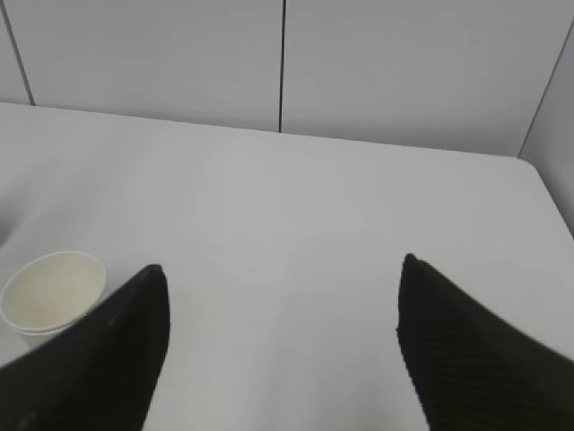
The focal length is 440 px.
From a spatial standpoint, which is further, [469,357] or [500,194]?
[500,194]

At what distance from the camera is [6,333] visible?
381 mm

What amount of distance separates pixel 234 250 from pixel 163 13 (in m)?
0.347

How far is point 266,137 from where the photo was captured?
0.668 meters

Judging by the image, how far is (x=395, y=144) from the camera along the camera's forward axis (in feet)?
2.295

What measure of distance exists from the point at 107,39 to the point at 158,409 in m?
0.507

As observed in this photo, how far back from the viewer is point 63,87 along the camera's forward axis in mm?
682

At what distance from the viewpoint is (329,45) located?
60.6 centimetres

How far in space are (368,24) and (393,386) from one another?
44.2cm

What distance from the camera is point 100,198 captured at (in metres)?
0.527

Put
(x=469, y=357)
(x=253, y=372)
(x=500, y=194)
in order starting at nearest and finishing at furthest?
(x=469, y=357) < (x=253, y=372) < (x=500, y=194)

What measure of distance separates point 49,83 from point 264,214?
41.7cm

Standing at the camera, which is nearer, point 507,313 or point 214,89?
point 507,313

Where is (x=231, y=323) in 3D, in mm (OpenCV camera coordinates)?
(-53, 116, 411)

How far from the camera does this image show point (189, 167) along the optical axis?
1.942 ft

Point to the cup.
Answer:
(53, 291)

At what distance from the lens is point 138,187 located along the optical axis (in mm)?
550

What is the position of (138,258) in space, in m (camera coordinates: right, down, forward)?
(-0.157, 0.061, 0.460)
